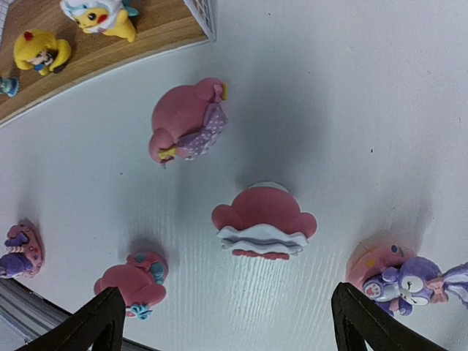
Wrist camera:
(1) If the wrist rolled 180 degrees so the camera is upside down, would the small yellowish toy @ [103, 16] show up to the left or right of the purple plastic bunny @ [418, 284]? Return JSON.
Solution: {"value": "right"}
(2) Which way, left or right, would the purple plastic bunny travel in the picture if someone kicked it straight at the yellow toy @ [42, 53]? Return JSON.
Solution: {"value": "left"}
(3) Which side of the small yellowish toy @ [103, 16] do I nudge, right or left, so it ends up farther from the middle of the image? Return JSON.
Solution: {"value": "right"}
